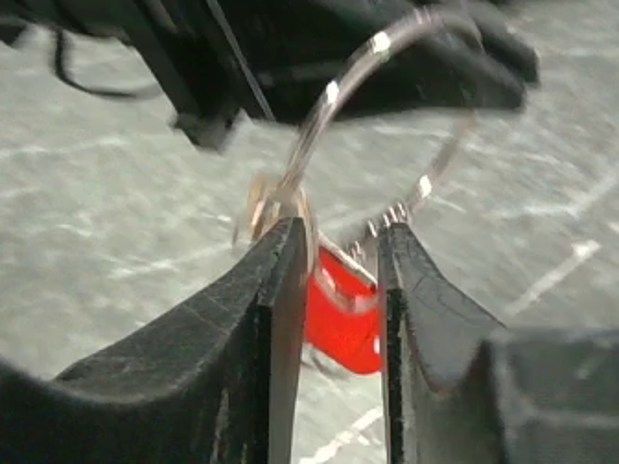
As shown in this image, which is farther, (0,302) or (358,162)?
(358,162)

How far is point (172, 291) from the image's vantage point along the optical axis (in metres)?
0.542

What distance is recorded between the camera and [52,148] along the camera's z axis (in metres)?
0.623

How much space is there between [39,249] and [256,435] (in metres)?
0.517

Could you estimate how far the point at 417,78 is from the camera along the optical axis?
208 millimetres

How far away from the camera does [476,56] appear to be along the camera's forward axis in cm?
20.0

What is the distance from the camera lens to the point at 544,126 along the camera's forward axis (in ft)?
2.027

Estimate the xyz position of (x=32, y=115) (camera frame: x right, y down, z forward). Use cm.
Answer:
(-24.2, -10.3, 64.6)

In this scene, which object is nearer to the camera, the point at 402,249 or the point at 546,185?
the point at 402,249

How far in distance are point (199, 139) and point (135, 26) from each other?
0.042m

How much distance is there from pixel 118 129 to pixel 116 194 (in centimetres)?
7.0

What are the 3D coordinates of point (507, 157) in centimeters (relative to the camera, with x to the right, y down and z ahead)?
(16.8, -6.3, 59.9)

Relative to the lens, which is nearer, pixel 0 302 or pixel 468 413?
pixel 468 413

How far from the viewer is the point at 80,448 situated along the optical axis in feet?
0.152

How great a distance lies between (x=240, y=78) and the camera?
8.51 inches

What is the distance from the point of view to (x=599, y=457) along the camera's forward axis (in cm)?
3.1

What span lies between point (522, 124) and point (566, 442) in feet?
2.039
